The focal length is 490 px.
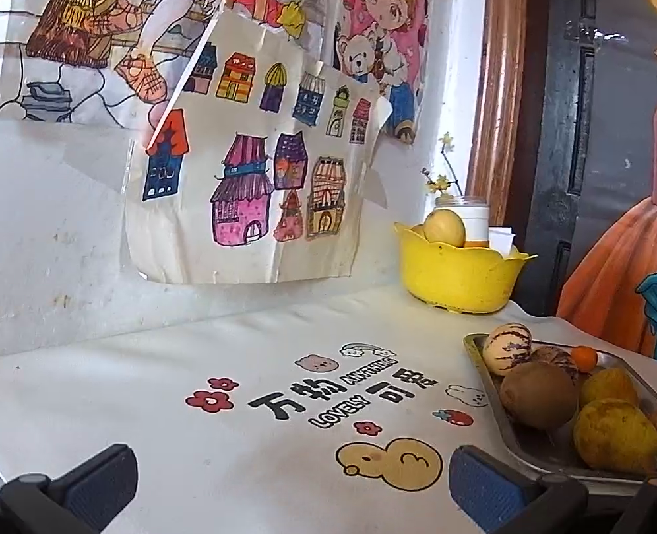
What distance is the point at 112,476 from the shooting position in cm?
10.6

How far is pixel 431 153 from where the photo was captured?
806 millimetres

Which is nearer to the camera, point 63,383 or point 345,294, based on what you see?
point 63,383

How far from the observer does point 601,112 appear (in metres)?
0.863

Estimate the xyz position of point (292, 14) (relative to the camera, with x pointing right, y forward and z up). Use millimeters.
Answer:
(-34, 479, 275)

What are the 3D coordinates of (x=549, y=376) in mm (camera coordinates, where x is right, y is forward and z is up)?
(167, 333, -77)

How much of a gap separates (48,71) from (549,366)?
431mm

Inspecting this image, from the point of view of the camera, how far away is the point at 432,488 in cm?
24.7

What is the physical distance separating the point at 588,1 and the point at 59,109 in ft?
3.422

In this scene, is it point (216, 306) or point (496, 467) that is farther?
point (216, 306)

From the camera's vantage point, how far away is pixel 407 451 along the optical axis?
28.6 cm

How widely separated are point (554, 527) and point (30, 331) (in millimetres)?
367

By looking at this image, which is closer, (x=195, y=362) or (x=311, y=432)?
(x=311, y=432)

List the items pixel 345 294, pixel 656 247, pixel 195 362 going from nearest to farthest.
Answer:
pixel 195 362 < pixel 345 294 < pixel 656 247

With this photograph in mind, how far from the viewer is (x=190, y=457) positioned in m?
0.239

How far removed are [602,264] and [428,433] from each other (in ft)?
2.533

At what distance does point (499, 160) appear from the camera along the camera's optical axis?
77.4 centimetres

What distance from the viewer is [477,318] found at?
0.670 metres

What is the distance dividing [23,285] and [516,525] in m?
0.354

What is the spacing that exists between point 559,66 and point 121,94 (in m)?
0.901

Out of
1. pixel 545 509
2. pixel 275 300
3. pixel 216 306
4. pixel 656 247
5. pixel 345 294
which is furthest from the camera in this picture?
pixel 656 247

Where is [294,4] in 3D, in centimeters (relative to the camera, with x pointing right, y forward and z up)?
(-3.2, 48.0, 28.8)

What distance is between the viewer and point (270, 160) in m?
0.499
